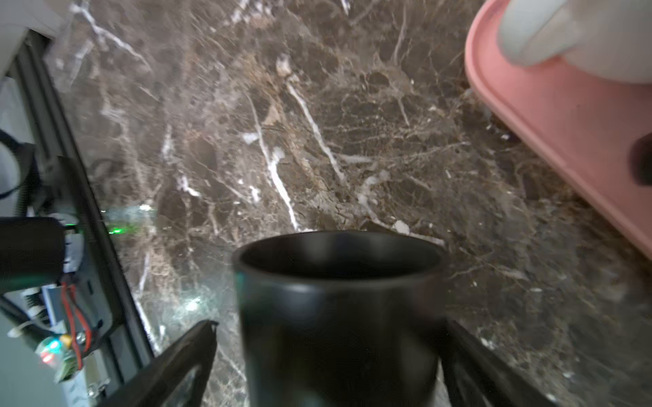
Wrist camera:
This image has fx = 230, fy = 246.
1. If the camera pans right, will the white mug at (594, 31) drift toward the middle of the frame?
yes
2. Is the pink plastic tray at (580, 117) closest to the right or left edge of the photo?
right
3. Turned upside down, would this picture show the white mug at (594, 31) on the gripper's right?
no
